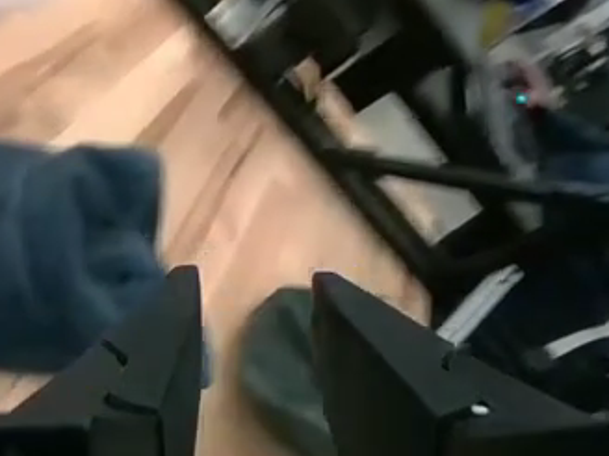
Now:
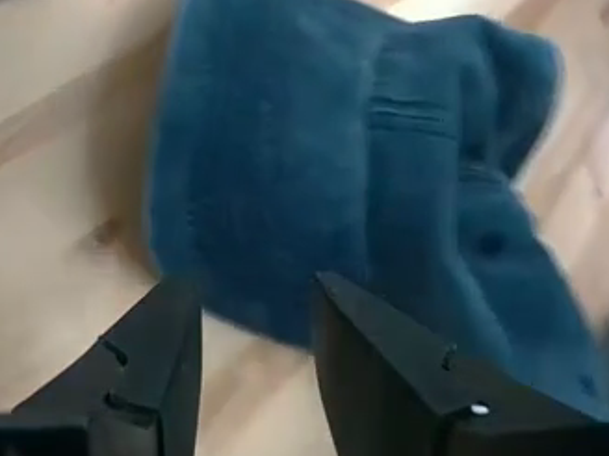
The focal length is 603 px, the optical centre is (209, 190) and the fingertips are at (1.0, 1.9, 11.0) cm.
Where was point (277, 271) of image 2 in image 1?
out of view
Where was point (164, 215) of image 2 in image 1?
out of view
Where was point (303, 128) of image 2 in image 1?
out of view
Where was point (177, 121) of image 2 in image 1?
out of view
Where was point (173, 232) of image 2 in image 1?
out of view
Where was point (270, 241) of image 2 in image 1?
out of view
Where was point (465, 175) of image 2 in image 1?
[97, 238]
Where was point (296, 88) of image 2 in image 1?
out of view
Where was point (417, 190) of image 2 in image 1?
[55, 255]
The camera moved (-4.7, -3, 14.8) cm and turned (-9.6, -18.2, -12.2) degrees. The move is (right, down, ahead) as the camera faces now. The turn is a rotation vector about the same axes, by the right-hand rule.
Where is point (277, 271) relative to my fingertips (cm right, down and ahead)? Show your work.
Match in image 1: out of view, so can't triangulate
Estimated depth ≈ 19.1 cm
Right of the camera = (x − centre x) × depth / focal length = (277 − 209) × 19.1 / 603 = 2.2 cm
Down from the camera = (y − centre y) × depth / focal length = (271 − 190) × 19.1 / 603 = 2.6 cm
Offset = (right, down, depth) − fingertips = (2.2, 2.6, 19.1) − (1.0, 1.9, 11.0) = (1.2, 0.7, 8.1) cm
Between the fingers? no
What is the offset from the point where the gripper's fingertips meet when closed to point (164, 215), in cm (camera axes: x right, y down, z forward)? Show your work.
Match in image 1: out of view, so can't triangulate
Estimated depth ≈ 18.6 cm
Right of the camera = (x − centre x) × depth / focal length = (164 − 209) × 18.6 / 603 = -1.4 cm
Down from the camera = (y − centre y) × depth / focal length = (215 − 190) × 18.6 / 603 = 0.8 cm
Offset = (right, down, depth) − fingertips = (-1.4, 0.8, 18.6) − (1.0, 1.9, 11.0) = (-2.4, -1.1, 7.6) cm
Between the fingers? no
